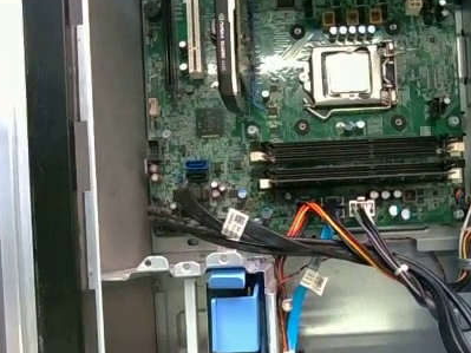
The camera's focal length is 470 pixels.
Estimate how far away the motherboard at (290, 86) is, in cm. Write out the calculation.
Real span ≈ 24.5 cm
Edge pixels: (147, 89), (460, 84)
Apparent span = √((460 - 147)² + (89 - 84)²) = 313 px
Distance from the camera = focal length × real span / apparent span = 470 × 24.5 / 313 = 36.8 cm
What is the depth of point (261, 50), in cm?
36.5
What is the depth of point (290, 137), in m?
0.363
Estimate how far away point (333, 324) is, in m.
0.380
